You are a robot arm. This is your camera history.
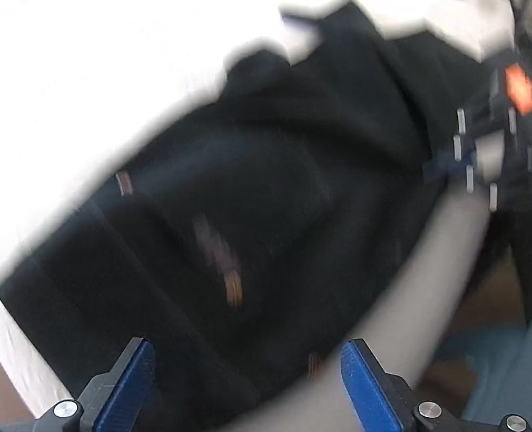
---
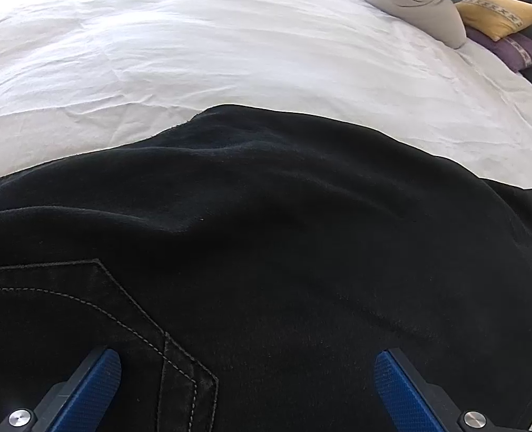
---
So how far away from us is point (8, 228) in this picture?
96mm.

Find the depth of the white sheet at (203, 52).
265mm.

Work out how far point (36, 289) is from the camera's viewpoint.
96mm.

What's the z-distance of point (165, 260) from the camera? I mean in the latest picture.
122mm.

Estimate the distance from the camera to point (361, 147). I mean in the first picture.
310mm.

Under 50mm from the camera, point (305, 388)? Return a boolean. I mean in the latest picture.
False

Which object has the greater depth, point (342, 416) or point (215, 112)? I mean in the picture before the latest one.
Point (215, 112).

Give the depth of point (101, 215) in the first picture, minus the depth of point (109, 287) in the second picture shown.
104mm.

